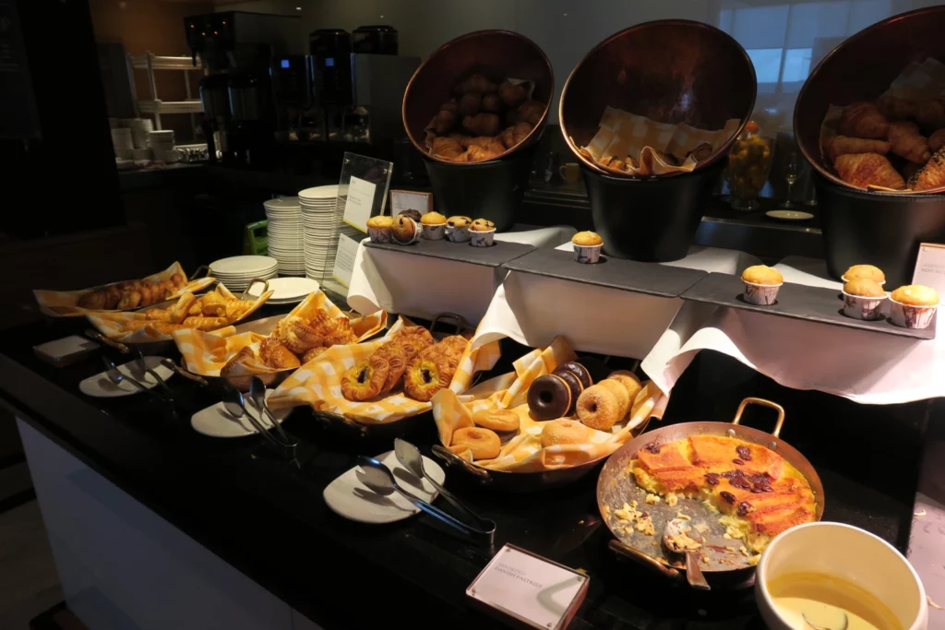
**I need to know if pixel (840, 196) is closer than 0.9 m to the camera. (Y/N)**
N

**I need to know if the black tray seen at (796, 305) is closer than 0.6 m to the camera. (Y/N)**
N

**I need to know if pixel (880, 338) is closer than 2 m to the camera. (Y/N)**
Y

